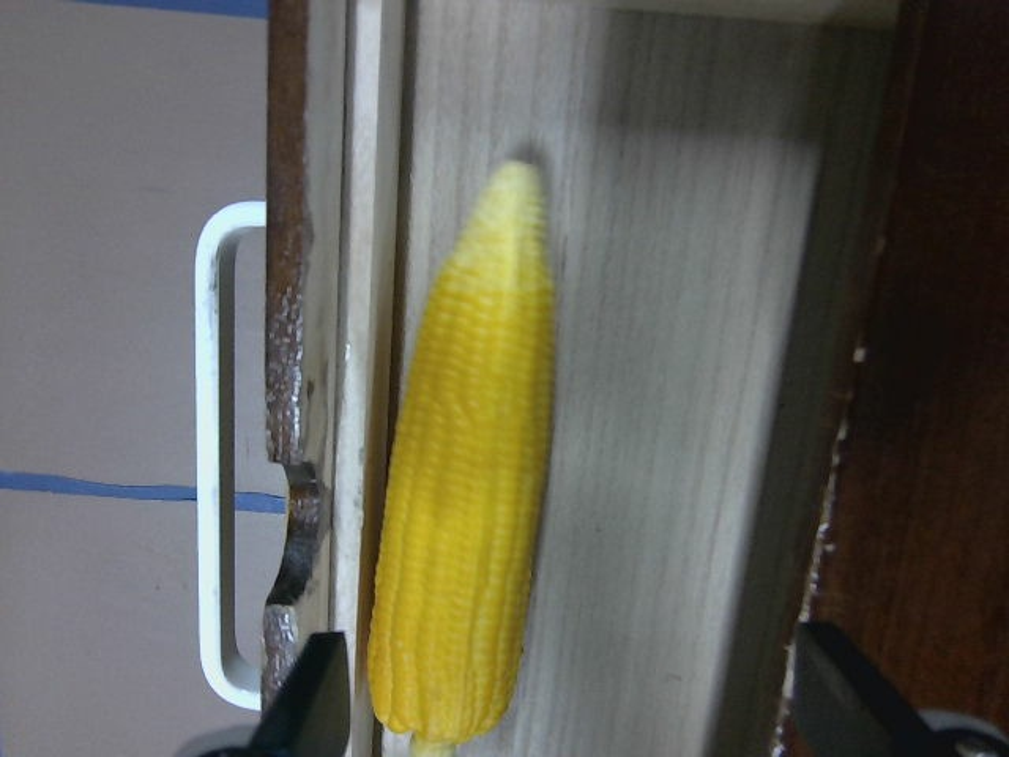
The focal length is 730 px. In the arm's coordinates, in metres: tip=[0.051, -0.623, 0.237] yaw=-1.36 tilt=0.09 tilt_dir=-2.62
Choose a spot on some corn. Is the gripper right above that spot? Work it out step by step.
Corn: at (467, 472)
Where the gripper would land: (547, 551)
Error right in the image ≈ -0.022 m
Error up in the image ≈ 0.031 m
Image right, in the arm's axes = (cos(yaw), sin(yaw)) = (cos(-1.36), sin(-1.36)) = (0.209, -0.978)
Image up, in the arm's axes = (-sin(yaw), cos(yaw)) = (0.978, 0.209)
Move = error right × image right + error up × image up = -0.022 × (0.209, -0.978) + 0.031 × (0.978, 0.209) = (0.026, 0.028) m
Goal = tip + move = (0.051, -0.623) + (0.026, 0.028) = (0.077, -0.595) m
Length of the move = √(0.026² + 0.028²) = 0.038 m
Lined up (within 0.02 m)? 0.038 ≥ 0.02, so no
